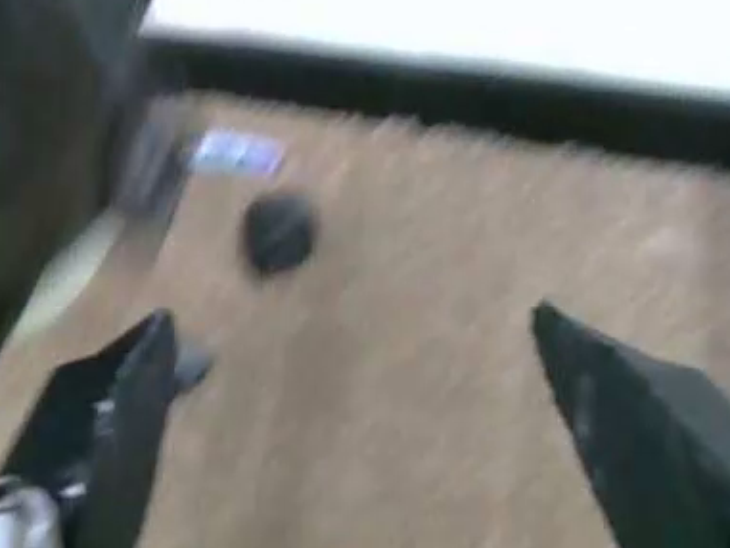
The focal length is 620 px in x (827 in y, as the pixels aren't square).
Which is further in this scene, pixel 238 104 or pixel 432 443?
pixel 238 104

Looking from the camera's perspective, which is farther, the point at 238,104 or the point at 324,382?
the point at 238,104

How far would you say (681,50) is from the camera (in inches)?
18.89

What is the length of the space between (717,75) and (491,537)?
300 mm

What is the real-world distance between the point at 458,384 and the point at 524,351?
50 mm

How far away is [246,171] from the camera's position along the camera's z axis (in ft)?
1.83

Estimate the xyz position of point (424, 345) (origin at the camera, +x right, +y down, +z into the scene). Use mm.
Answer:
(41, 40, 461)

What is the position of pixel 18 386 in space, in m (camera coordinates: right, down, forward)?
(-0.274, 0.065, 0.457)

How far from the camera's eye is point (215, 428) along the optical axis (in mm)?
432

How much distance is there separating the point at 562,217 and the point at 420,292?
0.12 meters

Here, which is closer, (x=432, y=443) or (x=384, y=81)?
(x=432, y=443)

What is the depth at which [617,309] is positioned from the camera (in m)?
0.47

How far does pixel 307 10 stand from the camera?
540mm

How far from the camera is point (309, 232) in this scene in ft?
1.68

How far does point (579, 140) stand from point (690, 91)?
0.08 m

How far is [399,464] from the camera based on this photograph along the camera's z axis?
0.41 meters

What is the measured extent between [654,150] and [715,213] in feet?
0.19

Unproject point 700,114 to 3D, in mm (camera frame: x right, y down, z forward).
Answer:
(246, -87, 502)

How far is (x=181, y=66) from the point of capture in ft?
1.97

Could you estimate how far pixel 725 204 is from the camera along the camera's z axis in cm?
50.2

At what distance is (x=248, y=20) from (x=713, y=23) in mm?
356
